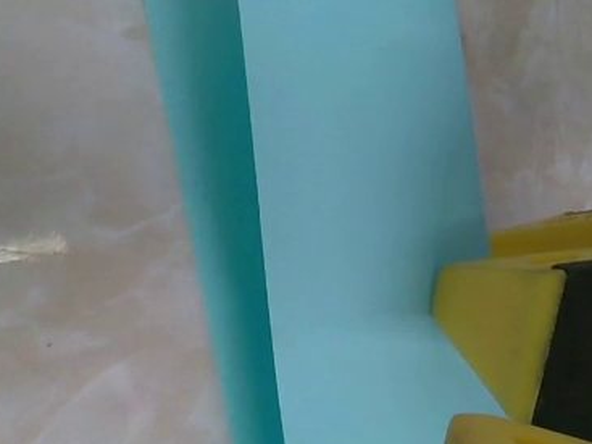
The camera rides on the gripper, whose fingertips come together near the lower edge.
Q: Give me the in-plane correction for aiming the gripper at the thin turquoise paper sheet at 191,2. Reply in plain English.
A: 0.006 meters to the left and 0.049 meters up, then it's aligned.
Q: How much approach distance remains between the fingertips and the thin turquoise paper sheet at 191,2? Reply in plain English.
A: Approx. 0.093 meters.
